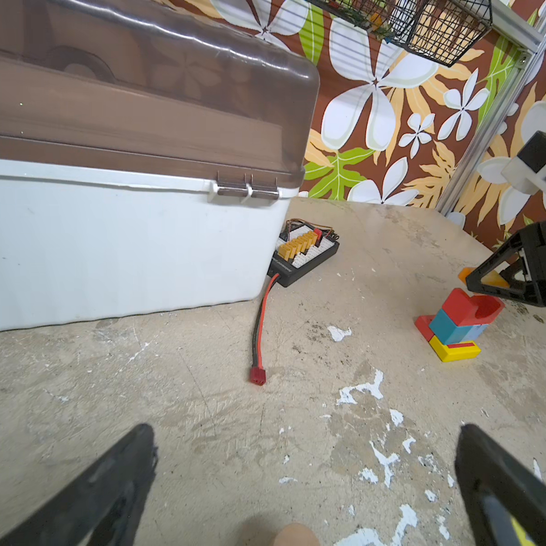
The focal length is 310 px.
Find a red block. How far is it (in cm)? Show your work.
Pixel: (476, 310)
Edge pixels: (443, 303), (497, 316)
Span in the image = √((497 - 443)² + (316 - 303)²) = 56 px
Physical span ≈ 6.4 cm
Depth = focal length · physical span / span in the image = 310 · 6.4 / 56 = 35.4 cm
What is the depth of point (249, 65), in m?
0.195
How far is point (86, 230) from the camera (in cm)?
20.5
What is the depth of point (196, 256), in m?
0.260
